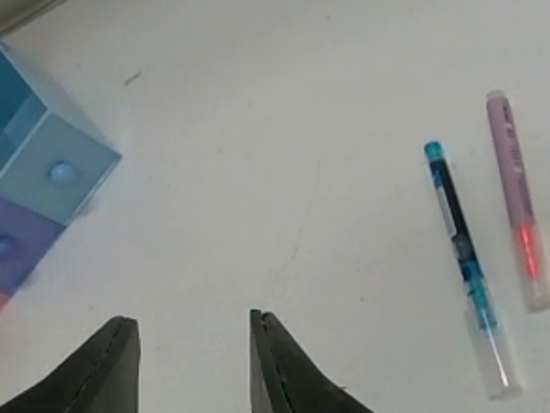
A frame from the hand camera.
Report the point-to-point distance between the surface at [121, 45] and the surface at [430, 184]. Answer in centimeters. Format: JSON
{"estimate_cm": 34}
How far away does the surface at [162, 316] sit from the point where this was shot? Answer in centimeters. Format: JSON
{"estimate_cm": 48}
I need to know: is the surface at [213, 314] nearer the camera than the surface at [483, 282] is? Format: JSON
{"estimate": false}
